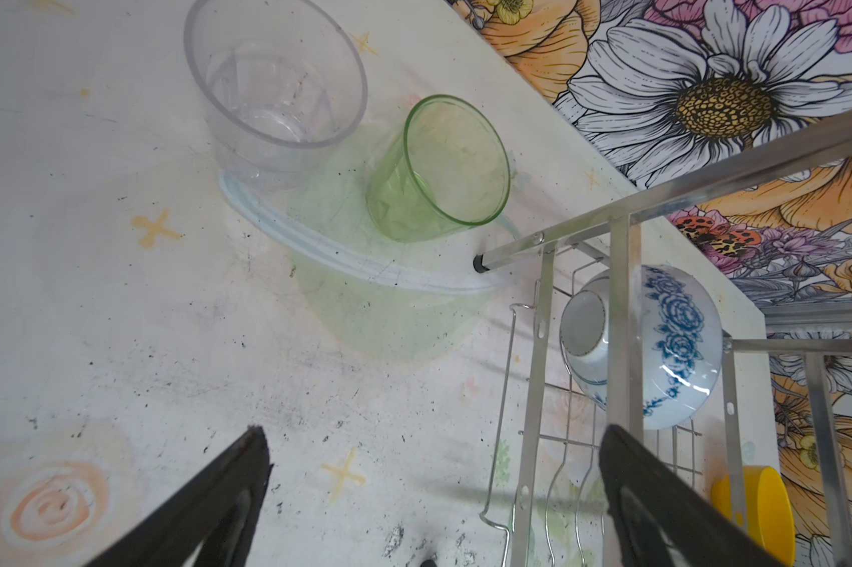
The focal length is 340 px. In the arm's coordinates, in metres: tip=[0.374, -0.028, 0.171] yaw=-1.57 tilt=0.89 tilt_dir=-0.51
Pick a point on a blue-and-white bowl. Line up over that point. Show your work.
Blue-and-white bowl: pixel (680, 315)
Where the gripper would land: (309, 399)
Offset right in the image ~ 0.190 m
Offset up in the image ~ 0.046 m
Image right, in the arm's axes = (cos(yaw), sin(yaw)) = (cos(-1.57), sin(-1.57)) = (0.001, -1.000)
Image up, in the arm's axes = (-sin(yaw), cos(yaw)) = (1.000, 0.001)
Move = offset right * image right + offset up * image up = 0.190 * (0.001, -1.000) + 0.046 * (1.000, 0.001) = (0.046, -0.190) m
Goal = tip + move = (0.374, -0.028) + (0.046, -0.190) = (0.420, -0.218) m
Length of the move = sqrt(0.046**2 + (-0.190)**2) = 0.195 m
Lined up before moving (within 0.02 m)? 0.195 >= 0.02, so no
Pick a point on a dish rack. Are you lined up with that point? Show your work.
Dish rack: pixel (807, 143)
Where the gripper would land: (309, 399)
Offset right in the image ~ 0.138 m
Offset up in the image ~ 0.100 m
Image right, in the arm's axes = (cos(yaw), sin(yaw)) = (cos(-1.57), sin(-1.57)) = (0.001, -1.000)
Image up, in the arm's axes = (-sin(yaw), cos(yaw)) = (1.000, 0.001)
Move = offset right * image right + offset up * image up = 0.138 * (0.001, -1.000) + 0.100 * (1.000, 0.001) = (0.100, -0.138) m
Goal = tip + move = (0.374, -0.028) + (0.100, -0.138) = (0.474, -0.166) m
Length of the move = sqrt(0.100**2 + (-0.138)**2) = 0.170 m
Lined up (within 0.02 m)? 0.170 >= 0.02, so no
